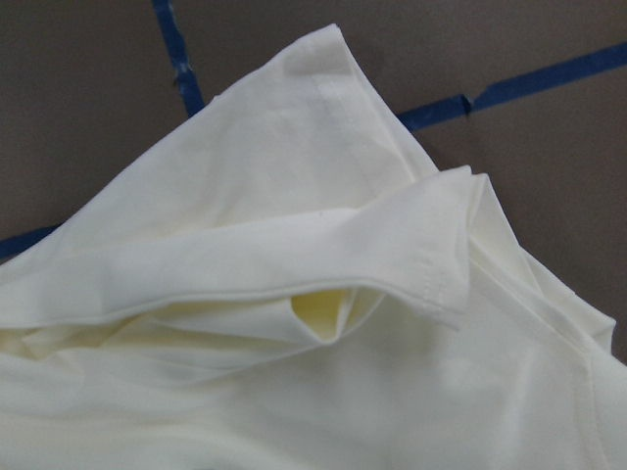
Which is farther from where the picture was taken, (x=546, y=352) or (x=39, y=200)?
(x=39, y=200)

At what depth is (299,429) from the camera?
22.0 centimetres

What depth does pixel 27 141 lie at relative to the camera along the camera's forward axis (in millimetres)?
244

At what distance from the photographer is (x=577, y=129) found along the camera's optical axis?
0.20 metres

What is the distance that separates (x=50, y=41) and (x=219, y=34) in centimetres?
9.4

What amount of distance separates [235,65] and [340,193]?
0.277 ft

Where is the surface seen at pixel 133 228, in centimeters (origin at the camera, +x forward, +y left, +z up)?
(22.1, 8.8, 0.2)

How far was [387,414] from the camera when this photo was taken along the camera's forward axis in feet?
0.70

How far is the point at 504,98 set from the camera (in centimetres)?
20.7

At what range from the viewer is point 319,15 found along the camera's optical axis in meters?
0.22

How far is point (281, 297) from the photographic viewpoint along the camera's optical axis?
17.7cm

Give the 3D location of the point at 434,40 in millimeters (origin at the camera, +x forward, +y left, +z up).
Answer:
(212, -56, 90)

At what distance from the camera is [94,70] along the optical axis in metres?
0.24

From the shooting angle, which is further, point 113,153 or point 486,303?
point 113,153

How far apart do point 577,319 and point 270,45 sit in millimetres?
192

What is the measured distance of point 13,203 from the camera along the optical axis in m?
0.25

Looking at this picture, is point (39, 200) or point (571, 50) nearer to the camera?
point (571, 50)

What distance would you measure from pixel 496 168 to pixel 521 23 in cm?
6.7

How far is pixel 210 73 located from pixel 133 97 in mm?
43

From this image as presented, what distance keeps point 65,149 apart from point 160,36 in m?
0.08

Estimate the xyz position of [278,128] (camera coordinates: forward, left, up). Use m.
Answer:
(0.213, 0.017, 0.049)
